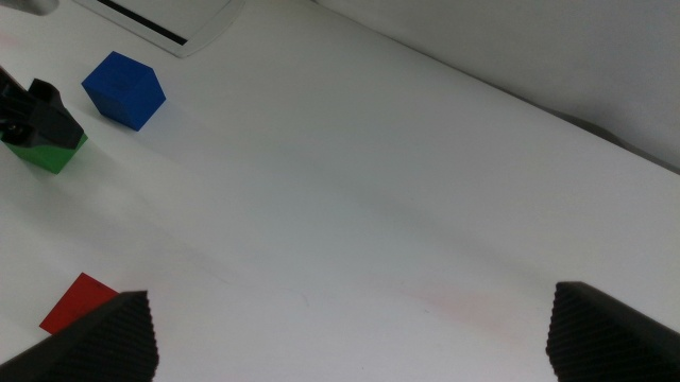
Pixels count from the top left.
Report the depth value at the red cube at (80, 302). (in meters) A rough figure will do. The camera is 0.40 m from the red cube at (80, 302).
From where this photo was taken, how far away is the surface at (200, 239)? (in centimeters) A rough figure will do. I'd say 46 cm.
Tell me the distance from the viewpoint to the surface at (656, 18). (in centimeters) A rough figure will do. I'd say 43 cm.
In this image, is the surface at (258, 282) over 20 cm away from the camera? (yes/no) yes
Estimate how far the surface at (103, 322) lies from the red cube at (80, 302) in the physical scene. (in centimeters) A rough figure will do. About 35 cm apart.
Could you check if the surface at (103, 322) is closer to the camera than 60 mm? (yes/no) no
